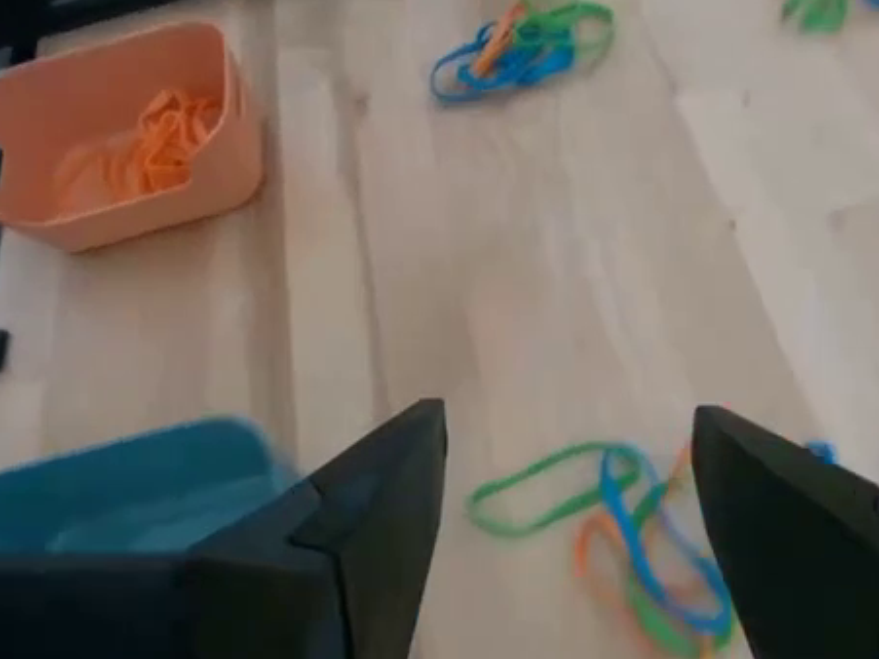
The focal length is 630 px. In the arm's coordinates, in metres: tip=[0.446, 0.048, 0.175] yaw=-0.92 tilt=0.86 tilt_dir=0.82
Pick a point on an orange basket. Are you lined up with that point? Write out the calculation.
Orange basket: pixel (59, 108)
Going straight down, the gripper lands at: (620, 556)
Gap right in the picture ≈ -0.314 m
Gap up in the picture ≈ 0.256 m
Picture right, in the arm's axes = (cos(yaw), sin(yaw)) = (cos(-0.92), sin(-0.92)) = (0.606, -0.796)
Picture up, in the arm's axes = (-sin(yaw), cos(yaw)) = (0.796, 0.606)
Move = gap right × picture right + gap up × picture up = -0.314 × (0.606, -0.796) + 0.256 × (0.796, 0.606) = (0.013, 0.405) m
Target = tip + move = (0.446, 0.048) + (0.013, 0.405) = (0.459, 0.453) m
Distance to move = √(0.013² + 0.405²) = 0.405 m
Lined up (within 0.02 m)? 0.405 ≥ 0.02, so no
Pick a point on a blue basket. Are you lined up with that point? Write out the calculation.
Blue basket: pixel (137, 494)
Going straight down, the gripper lands at: (620, 556)
Gap right in the picture ≈ -0.215 m
Gap up in the picture ≈ 0.028 m
Picture right, in the arm's axes = (cos(yaw), sin(yaw)) = (cos(-0.92), sin(-0.92)) = (0.606, -0.796)
Picture up, in the arm's axes = (-sin(yaw), cos(yaw)) = (0.796, 0.606)
Move = gap right × picture right + gap up × picture up = -0.215 × (0.606, -0.796) + 0.028 × (0.796, 0.606) = (-0.108, 0.188) m
Target = tip + move = (0.446, 0.048) + (-0.108, 0.188) = (0.338, 0.236) m
Distance to move = √((-0.108)² + 0.188²) = 0.217 m
Lined up (within 0.02 m)? 0.217 ≥ 0.02, so no
